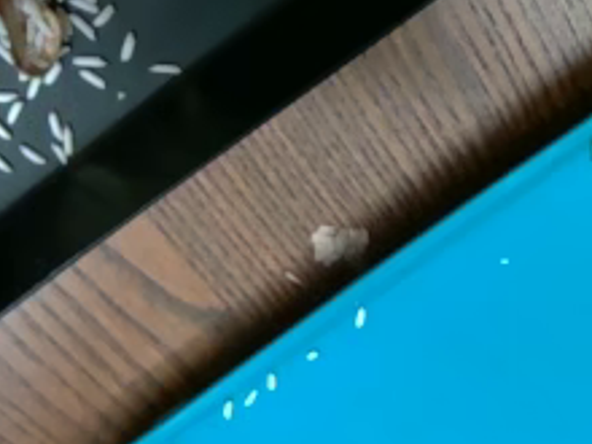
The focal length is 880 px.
I need to know: is point <30, 442> over 42 centimeters from the camera? Write 1 for yes and 0 for no. -> 0
What distance is point <238, 25> from the camera at? In centimetres, please. -> 20.4 centimeters
What's the range from the camera to point <294, 391>? In centimetres, please. -> 25.1 centimeters
Along the optical axis, what's the offset from point <20, 286> to point <418, 383>? In centimetres, please. -> 4.6 centimeters
How far away from the viewer does point <205, 348> sit? In centimetres, please. -> 25.1 centimeters
what depth is point <421, 157> at
In centimetres, please. -> 22.3 centimeters
How far is it from point <294, 391> over to point <20, 286>? In centimetres, please. -> 8.4 centimeters
What's the straight distance from point <421, 157> over to point <418, 383>? In centimetres, please. -> 6.9 centimeters
